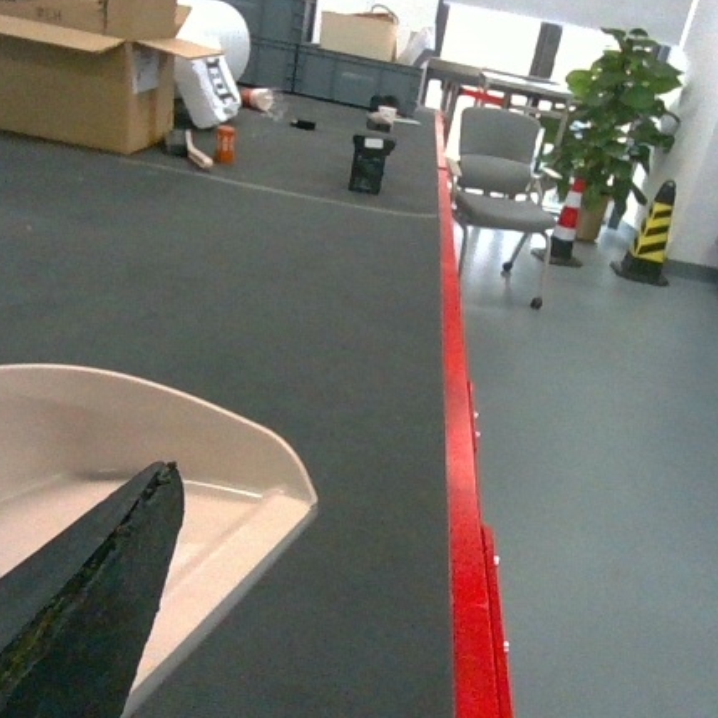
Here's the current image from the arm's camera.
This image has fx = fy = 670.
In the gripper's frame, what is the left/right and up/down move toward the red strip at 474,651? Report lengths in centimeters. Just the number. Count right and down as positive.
(+4.5, +35.9)
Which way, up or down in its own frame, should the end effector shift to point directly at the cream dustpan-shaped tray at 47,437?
down
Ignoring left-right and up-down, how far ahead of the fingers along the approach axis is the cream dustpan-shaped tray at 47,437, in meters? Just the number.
0.178
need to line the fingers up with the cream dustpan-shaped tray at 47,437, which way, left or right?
left
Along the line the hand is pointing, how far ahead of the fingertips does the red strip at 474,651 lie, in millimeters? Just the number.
215
